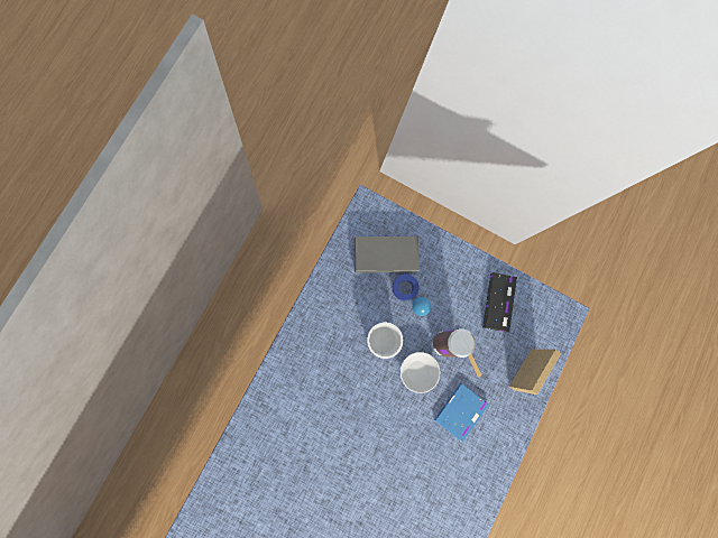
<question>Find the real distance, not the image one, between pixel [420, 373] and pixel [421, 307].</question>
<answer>13.8 cm.</answer>
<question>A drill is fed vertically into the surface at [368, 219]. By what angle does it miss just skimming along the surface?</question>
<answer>90 degrees.</answer>
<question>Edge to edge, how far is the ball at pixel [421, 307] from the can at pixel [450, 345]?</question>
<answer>4.7 cm.</answer>
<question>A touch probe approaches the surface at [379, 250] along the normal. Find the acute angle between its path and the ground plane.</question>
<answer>90 degrees.</answer>
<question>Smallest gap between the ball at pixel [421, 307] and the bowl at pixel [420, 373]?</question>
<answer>7.5 cm.</answer>
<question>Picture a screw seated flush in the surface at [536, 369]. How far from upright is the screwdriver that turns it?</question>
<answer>89 degrees.</answer>
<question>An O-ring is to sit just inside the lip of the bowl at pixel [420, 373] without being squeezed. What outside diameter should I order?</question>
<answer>7.8 cm.</answer>
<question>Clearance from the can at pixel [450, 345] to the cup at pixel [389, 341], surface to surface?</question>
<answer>7.2 cm.</answer>
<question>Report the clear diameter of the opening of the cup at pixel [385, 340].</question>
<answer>6.4 cm.</answer>
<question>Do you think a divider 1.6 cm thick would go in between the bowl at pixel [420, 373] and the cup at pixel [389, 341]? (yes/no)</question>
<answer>Yes.</answer>
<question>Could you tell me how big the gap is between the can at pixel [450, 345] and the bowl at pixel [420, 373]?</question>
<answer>1.6 cm.</answer>
